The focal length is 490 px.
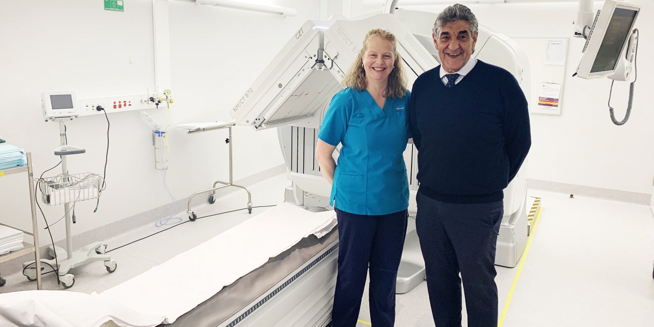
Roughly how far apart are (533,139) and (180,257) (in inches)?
174

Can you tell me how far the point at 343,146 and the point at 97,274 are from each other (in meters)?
2.06

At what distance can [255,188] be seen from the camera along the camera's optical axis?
5.33 metres

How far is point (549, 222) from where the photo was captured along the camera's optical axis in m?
4.33

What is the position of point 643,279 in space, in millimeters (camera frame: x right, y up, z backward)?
(2089, -766, -3250)

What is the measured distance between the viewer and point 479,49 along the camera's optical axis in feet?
10.1

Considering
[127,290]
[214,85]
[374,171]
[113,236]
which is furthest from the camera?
[214,85]

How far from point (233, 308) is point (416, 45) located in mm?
1578

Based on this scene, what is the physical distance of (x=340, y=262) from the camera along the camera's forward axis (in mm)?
2238

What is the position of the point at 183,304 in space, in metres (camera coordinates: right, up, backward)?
(-0.47, -0.46, -1.62)

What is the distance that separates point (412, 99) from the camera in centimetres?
206

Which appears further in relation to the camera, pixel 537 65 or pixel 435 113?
pixel 537 65

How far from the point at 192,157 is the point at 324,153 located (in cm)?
266

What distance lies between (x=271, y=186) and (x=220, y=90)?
122 cm

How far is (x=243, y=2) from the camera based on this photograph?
4.72 meters

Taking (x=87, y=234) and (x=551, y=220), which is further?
(x=551, y=220)

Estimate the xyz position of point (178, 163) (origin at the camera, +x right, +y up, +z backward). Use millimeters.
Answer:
(-1321, -2, -4387)

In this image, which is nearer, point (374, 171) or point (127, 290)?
point (127, 290)

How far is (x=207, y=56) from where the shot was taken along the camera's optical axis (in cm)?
455

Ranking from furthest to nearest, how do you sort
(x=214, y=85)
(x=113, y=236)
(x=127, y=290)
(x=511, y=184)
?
(x=214, y=85) > (x=113, y=236) > (x=511, y=184) > (x=127, y=290)

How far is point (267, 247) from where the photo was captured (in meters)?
2.11

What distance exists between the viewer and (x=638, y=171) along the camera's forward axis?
4891 millimetres

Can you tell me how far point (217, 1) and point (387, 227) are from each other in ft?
10.0
